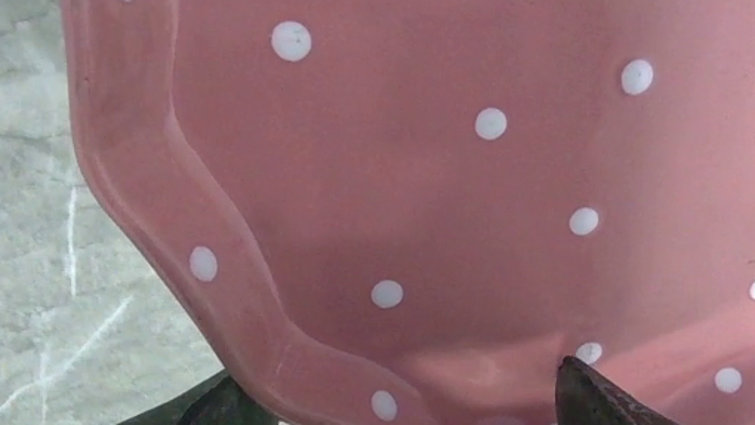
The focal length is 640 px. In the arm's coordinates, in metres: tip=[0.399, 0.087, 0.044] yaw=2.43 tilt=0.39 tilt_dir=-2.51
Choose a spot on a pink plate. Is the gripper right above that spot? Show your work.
Pink plate: at (674, 153)
Where the gripper would land: (417, 354)
Gap right in the picture: about 0.058 m
Gap up in the picture: about 0.046 m
Picture right, in the arm's axes = (cos(yaw), sin(yaw)) = (cos(2.43), sin(2.43)) = (-0.757, 0.653)
Picture up, in the arm's axes = (-sin(yaw), cos(yaw)) = (-0.653, -0.757)
Move = gap right * picture right + gap up * picture up = 0.058 * (-0.757, 0.653) + 0.046 * (-0.653, -0.757) = (-0.074, 0.003) m
New position = tip + move = (0.399, 0.087) + (-0.074, 0.003) = (0.325, 0.090) m
Length of the move = sqrt((-0.074)^2 + 0.003^2) = 0.074 m
Lined up (within 0.02 m)? 0.074 >= 0.02, so no
